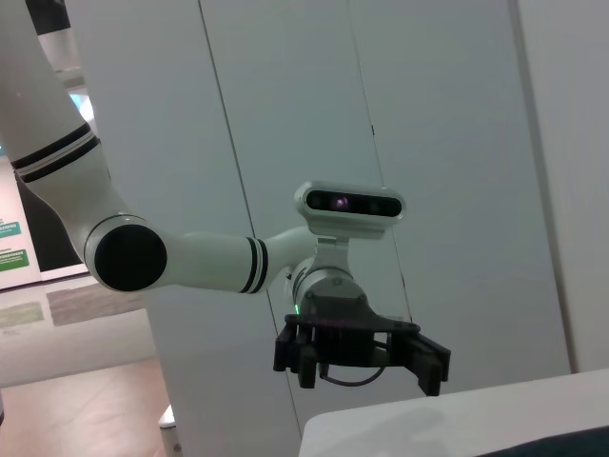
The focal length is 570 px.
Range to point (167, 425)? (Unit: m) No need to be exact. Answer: The camera is 1.92m from point (167, 425).
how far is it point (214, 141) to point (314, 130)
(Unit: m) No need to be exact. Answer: Roughly 0.29m in a straight line.
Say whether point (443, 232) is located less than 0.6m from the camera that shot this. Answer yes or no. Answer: no
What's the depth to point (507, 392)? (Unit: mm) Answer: 727mm, roughly.
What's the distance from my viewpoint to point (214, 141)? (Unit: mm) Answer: About 1602mm from the camera.
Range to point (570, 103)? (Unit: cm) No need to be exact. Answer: It's about 121cm away.
